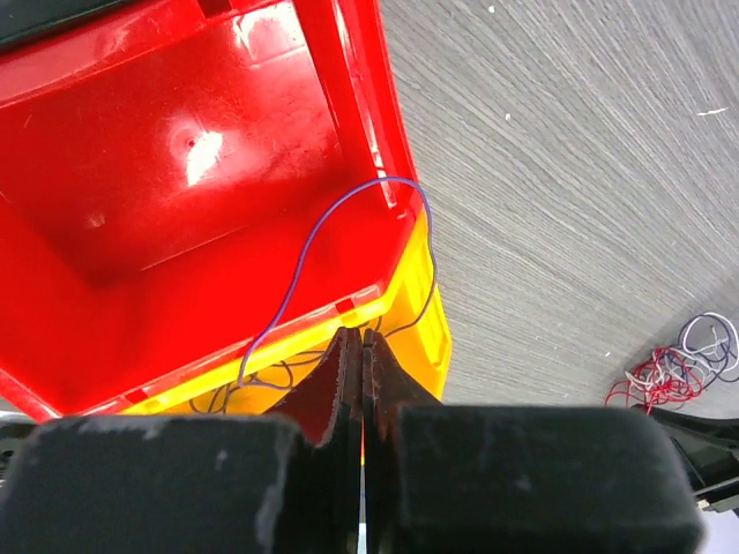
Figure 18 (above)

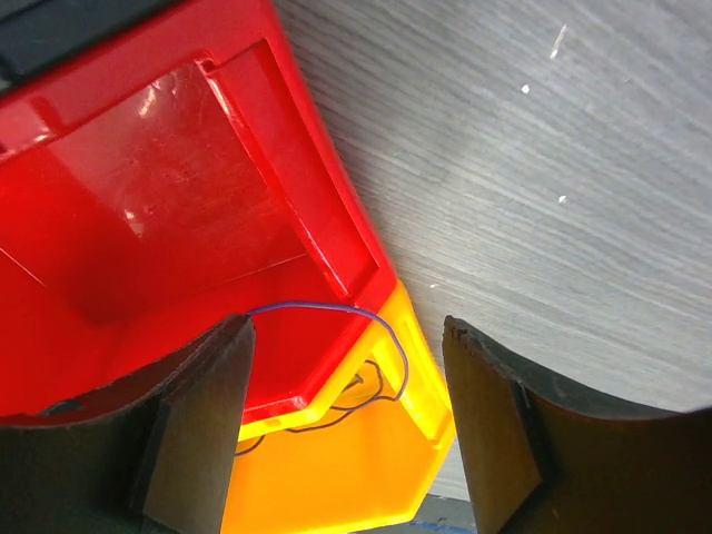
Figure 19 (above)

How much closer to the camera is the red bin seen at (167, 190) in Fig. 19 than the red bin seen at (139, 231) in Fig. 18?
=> 3.2 centimeters.
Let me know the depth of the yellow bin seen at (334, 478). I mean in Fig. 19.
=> 25.8 centimeters.
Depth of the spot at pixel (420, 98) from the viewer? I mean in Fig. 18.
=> 22.4 centimeters.
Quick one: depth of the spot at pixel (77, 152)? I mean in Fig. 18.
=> 18.5 centimeters.
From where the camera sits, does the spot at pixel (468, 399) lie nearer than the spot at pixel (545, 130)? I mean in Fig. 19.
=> Yes.
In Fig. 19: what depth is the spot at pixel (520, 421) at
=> 8.0 centimeters.
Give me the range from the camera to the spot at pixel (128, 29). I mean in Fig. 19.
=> 9.5 centimeters.
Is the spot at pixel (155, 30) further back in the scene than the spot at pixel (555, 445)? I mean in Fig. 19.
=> Yes.
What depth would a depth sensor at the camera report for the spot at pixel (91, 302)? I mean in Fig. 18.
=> 21.3 centimeters.
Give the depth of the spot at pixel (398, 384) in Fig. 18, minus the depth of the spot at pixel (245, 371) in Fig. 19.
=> -4.2 centimeters.
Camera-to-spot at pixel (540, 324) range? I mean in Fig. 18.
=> 37.7 centimeters.
